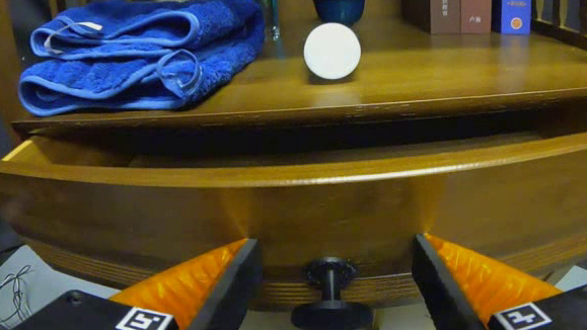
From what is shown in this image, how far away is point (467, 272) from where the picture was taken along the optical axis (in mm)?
101

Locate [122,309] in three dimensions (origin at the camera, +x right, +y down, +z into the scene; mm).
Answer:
(-49, 49, 77)

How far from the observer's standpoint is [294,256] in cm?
14.2

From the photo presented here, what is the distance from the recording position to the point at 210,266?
121mm

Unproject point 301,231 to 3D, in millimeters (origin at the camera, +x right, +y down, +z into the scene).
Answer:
(3, 31, 132)

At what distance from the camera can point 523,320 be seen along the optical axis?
0.060 metres

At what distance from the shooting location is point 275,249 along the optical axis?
140mm

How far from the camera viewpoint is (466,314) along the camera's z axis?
7.7 centimetres

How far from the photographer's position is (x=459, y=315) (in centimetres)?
7.8

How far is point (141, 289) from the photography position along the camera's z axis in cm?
9.9

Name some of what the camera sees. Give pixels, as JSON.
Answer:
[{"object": "drawer", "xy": [338, 202]}, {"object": "folded blue towel", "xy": [139, 54]}, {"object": "desk", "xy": [469, 82]}, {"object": "small dark lidded cup", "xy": [338, 2]}]
